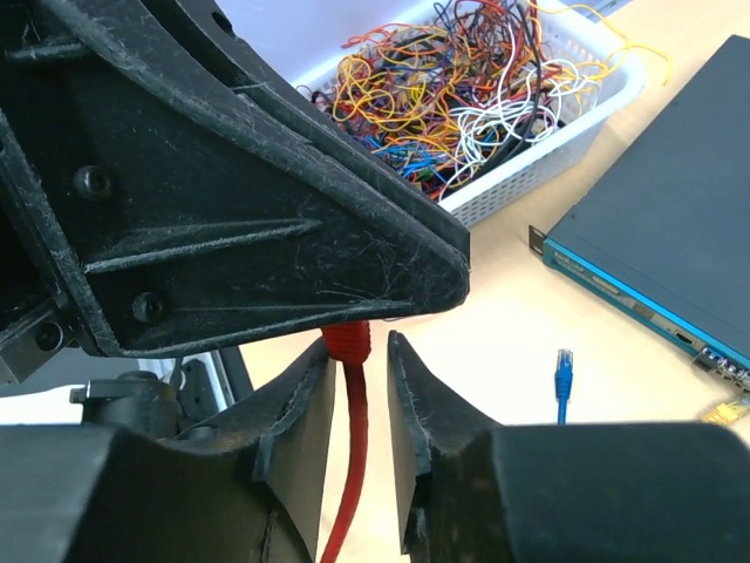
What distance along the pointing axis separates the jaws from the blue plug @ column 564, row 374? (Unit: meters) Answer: 0.110 m.
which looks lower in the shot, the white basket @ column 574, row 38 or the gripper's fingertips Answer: In the shot, the gripper's fingertips appear lower than the white basket @ column 574, row 38.
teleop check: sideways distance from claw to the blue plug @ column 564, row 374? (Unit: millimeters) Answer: Around 164 mm to the right.
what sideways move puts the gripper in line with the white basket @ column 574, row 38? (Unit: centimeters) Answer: Estimate: 19.0 cm to the right.
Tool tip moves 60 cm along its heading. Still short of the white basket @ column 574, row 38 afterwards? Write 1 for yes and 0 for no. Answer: 0
